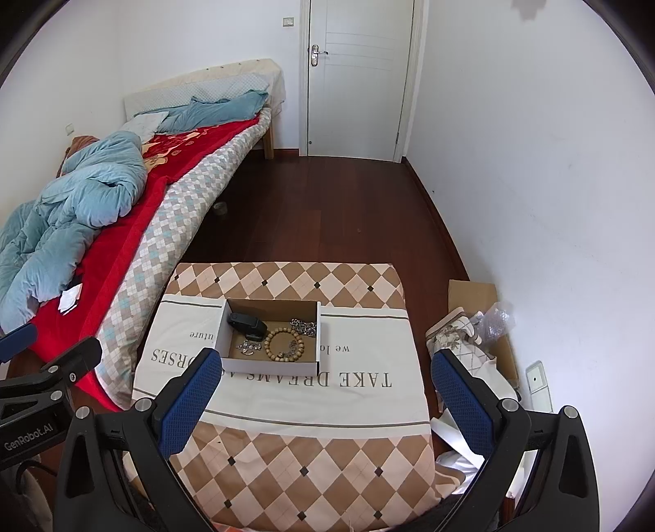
The distance from the camera to the spot at pixel 287,252 is 1293 millimetres.
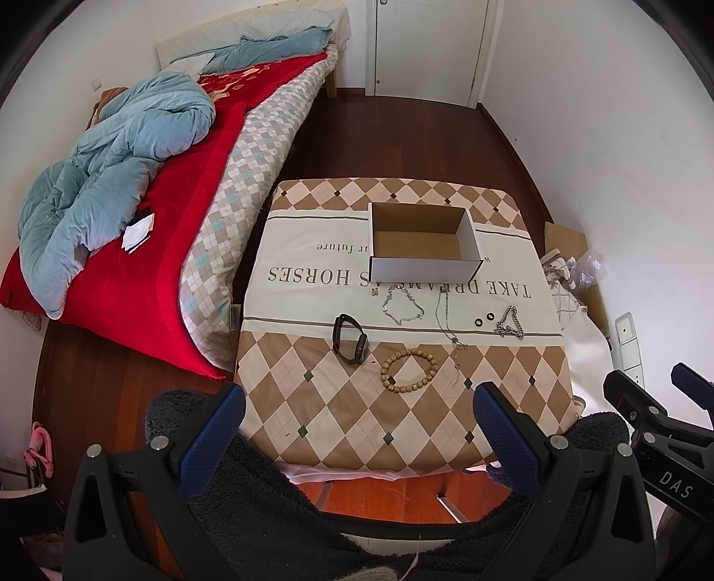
The distance from the camera to the spot at pixel 510,197 is 580 millimetres.
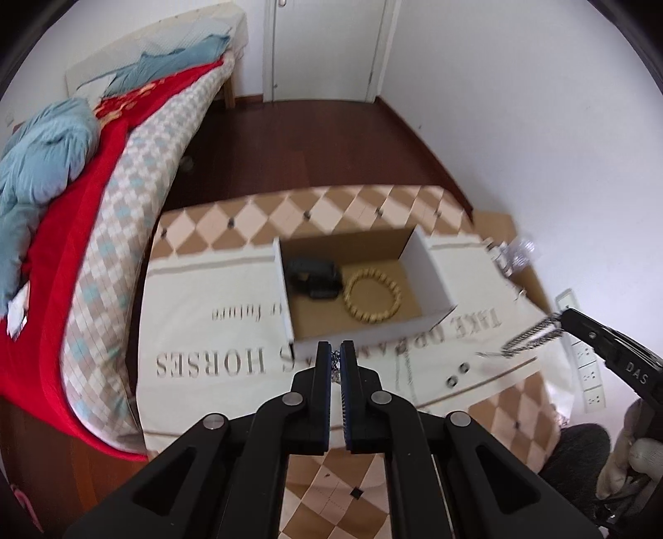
The distance from the camera to the spot at pixel 466,382 is 283 millimetres.
